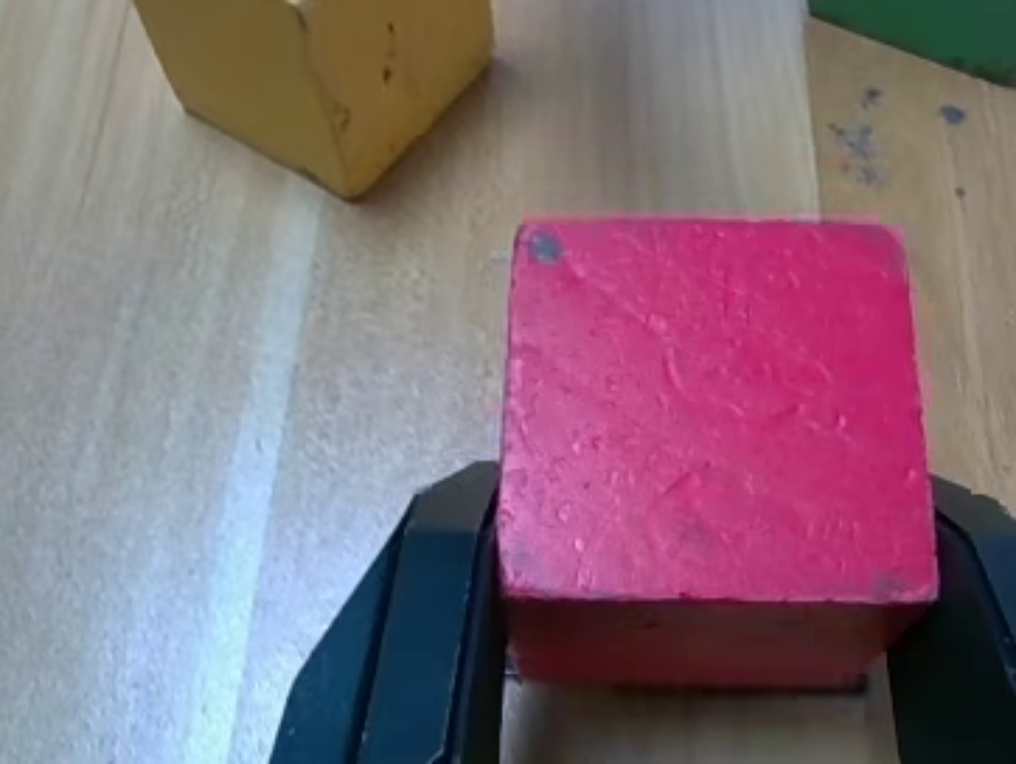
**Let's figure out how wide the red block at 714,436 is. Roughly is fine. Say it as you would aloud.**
Four centimetres.

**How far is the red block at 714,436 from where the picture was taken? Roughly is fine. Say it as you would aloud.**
Ten centimetres.

